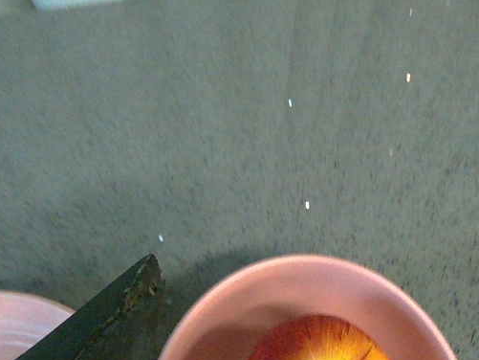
Test item: indicate whether the bowl seen at 226,317 is located left or right of the gripper.
A: left B: right
-> A
From the fingertips, how far forward (along the gripper axis) is the shallow pink plate seen at 13,322?
A: 38 mm B: 54 mm C: 19 mm D: 27 mm
-> B
Next target the apple: what gripper-frame move gets the fingertips there?
A: right: 5 mm, down: 70 mm and forward: 20 mm B: right: 5 mm, up: 70 mm and forward: 20 mm
-> A
Tell me which way, left or right, the TCP should go for the shallow pink plate seen at 13,322.
A: right B: left
-> B
How far forward must the end effector still travel before its fingertips draw even with the bowl seen at 226,317?
A: 28 mm B: 46 mm
-> B
